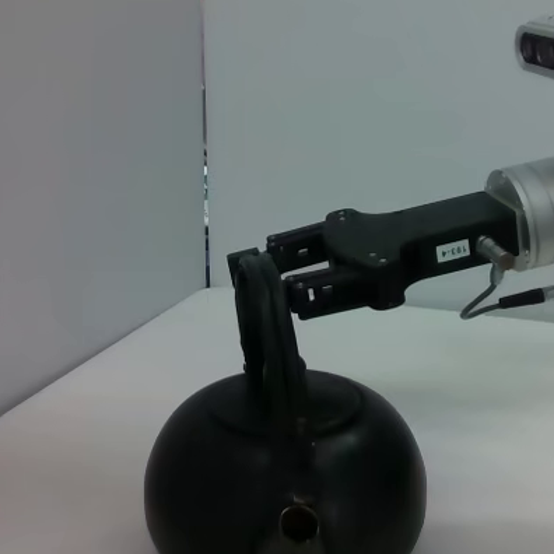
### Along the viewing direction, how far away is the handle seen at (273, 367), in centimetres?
Approx. 36.5 centimetres.

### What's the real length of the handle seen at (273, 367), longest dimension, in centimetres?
Approx. 7.9 centimetres.

